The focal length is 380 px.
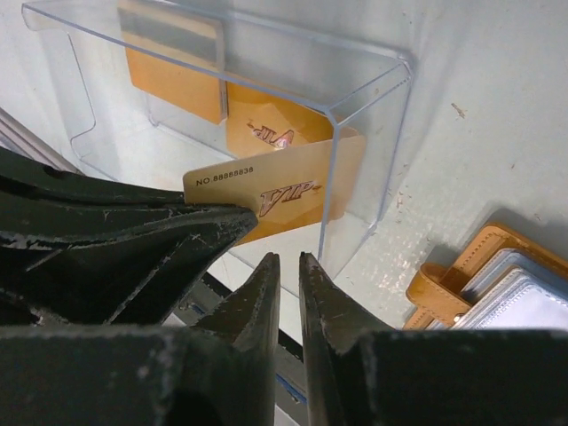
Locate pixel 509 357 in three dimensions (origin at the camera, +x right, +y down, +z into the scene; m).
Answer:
(0.020, 0.013, 0.032)

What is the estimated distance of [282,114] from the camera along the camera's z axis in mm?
203

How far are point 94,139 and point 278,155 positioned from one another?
0.290m

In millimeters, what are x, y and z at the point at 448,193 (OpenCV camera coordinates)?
(75, -9, 172)

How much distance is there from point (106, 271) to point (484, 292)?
16.1 cm

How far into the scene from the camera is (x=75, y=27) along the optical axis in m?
0.283

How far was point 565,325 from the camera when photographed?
14.9 centimetres

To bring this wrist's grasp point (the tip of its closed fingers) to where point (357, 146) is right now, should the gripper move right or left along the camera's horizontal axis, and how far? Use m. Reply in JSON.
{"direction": "right", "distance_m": 0.033}

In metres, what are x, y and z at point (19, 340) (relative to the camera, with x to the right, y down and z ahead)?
(-0.024, 0.011, 0.034)

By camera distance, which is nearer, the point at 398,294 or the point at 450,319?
the point at 450,319

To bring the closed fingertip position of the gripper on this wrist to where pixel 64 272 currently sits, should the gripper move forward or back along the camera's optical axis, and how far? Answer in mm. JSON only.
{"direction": "back", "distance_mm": 19}

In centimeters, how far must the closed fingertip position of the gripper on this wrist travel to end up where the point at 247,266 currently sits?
17.6

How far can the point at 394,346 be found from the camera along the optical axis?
3.3cm

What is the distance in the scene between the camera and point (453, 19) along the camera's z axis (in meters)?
0.136

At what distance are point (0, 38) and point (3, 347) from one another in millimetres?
494

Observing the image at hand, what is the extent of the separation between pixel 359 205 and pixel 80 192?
135mm

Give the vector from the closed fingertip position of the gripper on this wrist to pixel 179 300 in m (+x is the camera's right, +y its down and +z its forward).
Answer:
(-0.048, 0.021, 0.021)

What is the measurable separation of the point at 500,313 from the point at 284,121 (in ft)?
0.455

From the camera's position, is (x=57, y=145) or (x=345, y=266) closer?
(x=345, y=266)

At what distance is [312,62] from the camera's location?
0.181 m

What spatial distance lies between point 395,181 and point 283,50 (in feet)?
0.279

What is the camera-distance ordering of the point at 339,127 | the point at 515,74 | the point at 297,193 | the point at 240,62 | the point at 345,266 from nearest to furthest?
the point at 515,74 → the point at 339,127 → the point at 297,193 → the point at 240,62 → the point at 345,266

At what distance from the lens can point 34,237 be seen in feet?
0.349

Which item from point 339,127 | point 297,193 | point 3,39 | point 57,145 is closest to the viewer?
point 339,127

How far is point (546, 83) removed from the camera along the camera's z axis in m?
0.128

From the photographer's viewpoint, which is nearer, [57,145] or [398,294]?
[398,294]

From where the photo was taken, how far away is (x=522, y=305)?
0.510 ft
